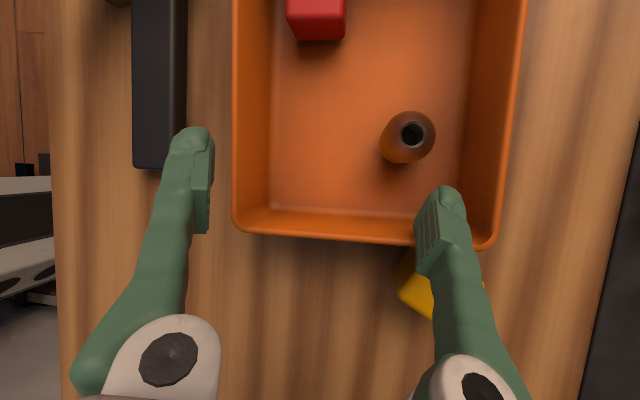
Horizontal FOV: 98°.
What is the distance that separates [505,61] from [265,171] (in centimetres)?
15.0

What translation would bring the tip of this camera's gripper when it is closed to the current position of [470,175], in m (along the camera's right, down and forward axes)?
(0.088, -0.006, 0.031)

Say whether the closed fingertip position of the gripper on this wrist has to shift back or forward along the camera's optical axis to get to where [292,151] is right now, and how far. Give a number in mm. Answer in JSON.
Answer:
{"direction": "forward", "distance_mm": 67}

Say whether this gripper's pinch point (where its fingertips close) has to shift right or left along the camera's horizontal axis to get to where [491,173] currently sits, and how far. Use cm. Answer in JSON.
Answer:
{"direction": "right", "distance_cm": 8.5}

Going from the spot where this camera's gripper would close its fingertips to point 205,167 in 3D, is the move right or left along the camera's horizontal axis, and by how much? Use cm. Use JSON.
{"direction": "left", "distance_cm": 4.4}

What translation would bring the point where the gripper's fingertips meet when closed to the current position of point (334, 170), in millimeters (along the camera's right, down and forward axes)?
(9, -13, 64)

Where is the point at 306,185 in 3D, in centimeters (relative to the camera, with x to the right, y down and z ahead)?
(-1.0, -1.1, 20.4)

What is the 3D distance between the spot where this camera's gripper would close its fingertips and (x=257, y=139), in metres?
0.067

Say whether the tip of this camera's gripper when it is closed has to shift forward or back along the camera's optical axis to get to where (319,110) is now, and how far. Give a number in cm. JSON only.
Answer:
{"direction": "forward", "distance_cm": 6.1}

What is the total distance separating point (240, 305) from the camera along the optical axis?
227 millimetres

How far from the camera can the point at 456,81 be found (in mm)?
182

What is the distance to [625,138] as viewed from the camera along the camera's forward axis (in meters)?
0.176

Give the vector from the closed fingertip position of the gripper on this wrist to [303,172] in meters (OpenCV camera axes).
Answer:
(-0.014, -0.012, 0.067)

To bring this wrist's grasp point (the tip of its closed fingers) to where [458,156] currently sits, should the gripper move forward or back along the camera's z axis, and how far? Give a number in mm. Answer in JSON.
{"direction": "forward", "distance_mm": 50}

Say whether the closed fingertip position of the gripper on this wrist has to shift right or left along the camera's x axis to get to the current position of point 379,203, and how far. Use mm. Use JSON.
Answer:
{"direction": "right", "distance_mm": 41}

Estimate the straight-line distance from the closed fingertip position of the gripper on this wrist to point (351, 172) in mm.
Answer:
67

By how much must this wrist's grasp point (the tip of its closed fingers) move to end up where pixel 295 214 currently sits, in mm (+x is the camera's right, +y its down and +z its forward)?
(-19, 19, 62)

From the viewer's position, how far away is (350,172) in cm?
19.8

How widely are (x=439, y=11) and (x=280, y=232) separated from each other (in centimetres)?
17.2

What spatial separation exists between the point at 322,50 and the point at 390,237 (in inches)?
5.32
